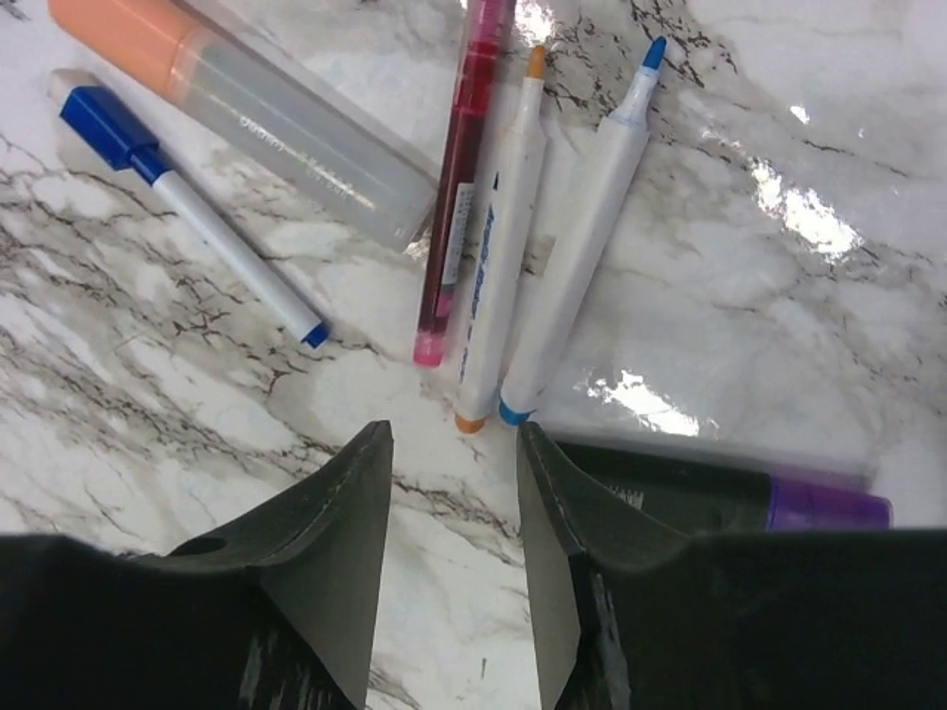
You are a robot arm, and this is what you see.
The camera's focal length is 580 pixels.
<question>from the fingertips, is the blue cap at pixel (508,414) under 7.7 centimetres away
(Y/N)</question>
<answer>Y</answer>
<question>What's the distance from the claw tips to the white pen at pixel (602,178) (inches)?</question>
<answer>3.0</answer>
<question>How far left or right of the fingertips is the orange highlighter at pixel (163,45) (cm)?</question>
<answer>left by 7.8</answer>
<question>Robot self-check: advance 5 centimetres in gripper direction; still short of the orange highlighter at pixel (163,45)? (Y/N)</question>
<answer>Y</answer>
